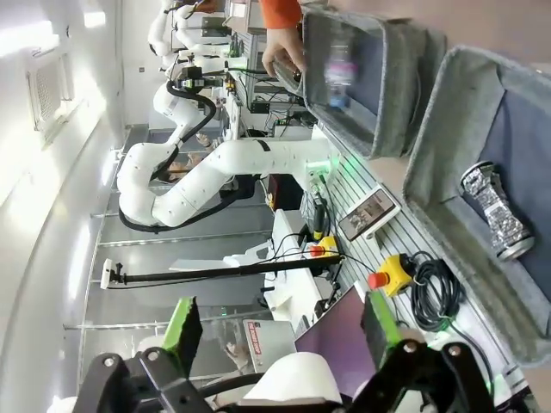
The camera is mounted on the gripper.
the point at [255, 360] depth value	107.3 centimeters.
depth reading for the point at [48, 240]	234.9 centimeters.
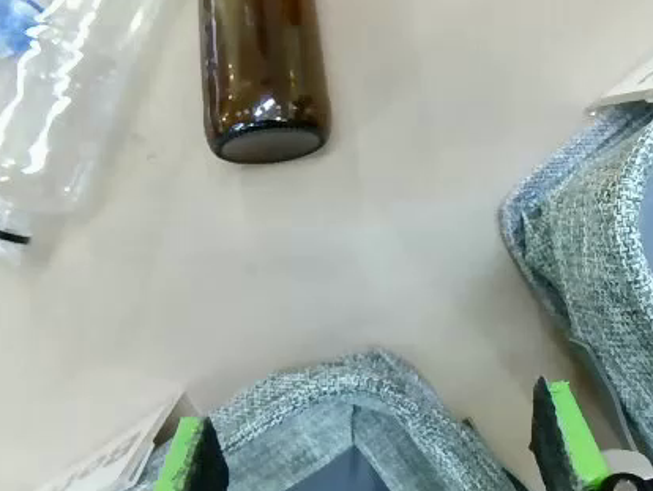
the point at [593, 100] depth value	24.2 centimeters.
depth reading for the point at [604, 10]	24.6 centimeters.
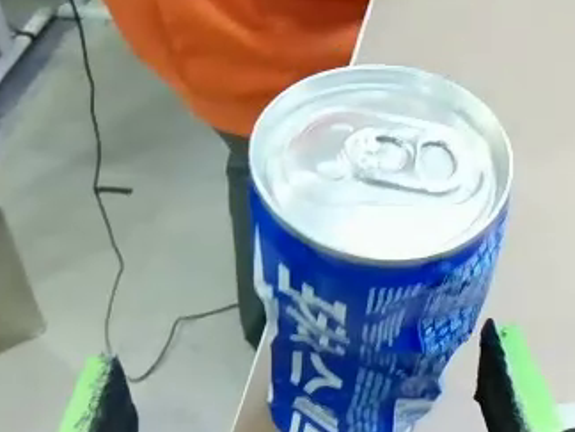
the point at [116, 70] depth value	174.6 centimeters.
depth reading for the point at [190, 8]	47.5 centimeters.
